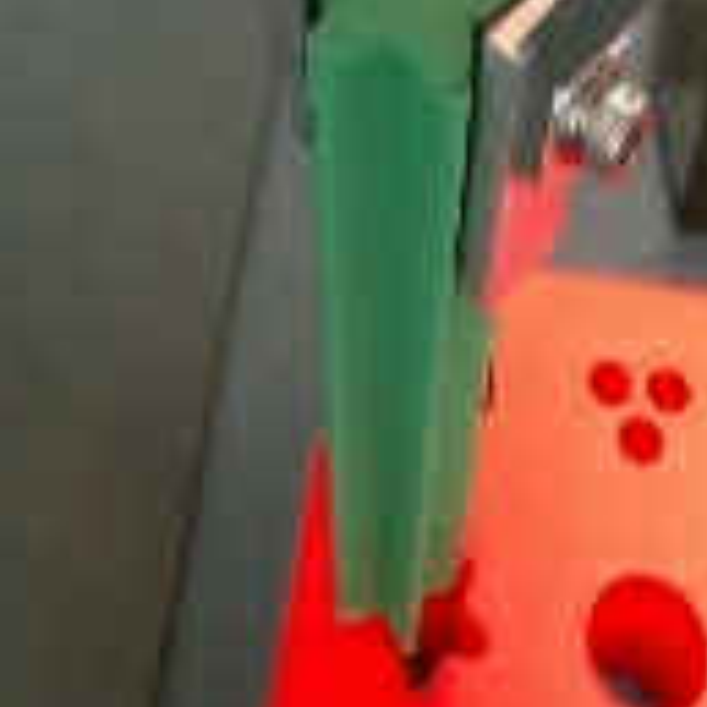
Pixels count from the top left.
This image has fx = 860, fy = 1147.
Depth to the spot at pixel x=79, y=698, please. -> Roughly 27.5cm.
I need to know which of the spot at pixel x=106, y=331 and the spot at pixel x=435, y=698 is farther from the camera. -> The spot at pixel x=106, y=331.
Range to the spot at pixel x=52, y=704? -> Roughly 26.8cm.
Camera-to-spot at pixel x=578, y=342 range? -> Roughly 31.0cm.
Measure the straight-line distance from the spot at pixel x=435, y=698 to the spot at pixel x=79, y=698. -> Roughly 11.5cm.
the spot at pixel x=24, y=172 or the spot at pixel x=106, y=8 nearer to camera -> The spot at pixel x=24, y=172.
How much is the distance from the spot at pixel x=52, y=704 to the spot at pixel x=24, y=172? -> Roughly 14.6cm.
